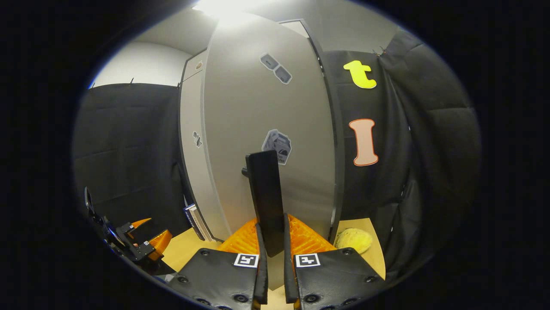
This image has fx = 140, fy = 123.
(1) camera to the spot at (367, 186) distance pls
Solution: It's 58.1 centimetres away.
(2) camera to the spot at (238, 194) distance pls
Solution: It's 15.8 centimetres away.
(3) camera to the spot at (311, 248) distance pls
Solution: It's 7.8 centimetres away.
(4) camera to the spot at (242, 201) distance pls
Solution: It's 15.8 centimetres away.
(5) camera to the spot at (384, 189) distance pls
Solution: It's 54.0 centimetres away.
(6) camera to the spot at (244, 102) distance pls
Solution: It's 15.4 centimetres away.
